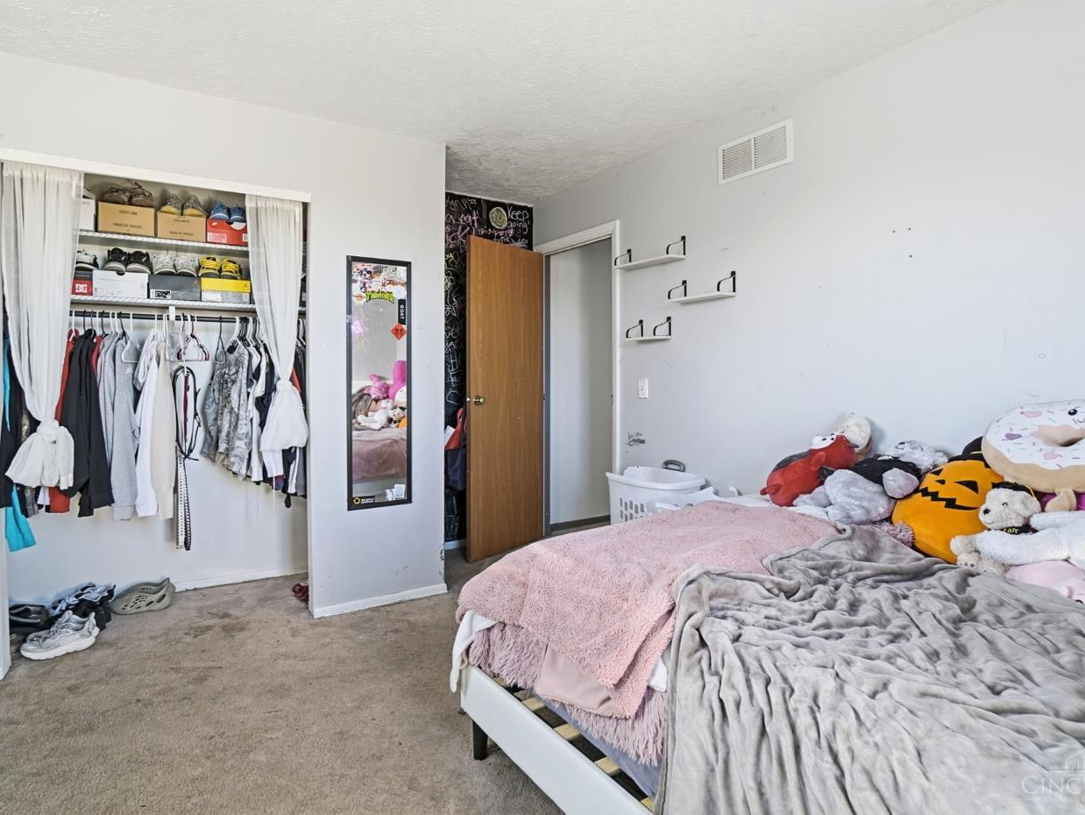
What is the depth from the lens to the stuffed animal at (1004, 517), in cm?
153.5
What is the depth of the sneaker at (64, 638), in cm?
246.5
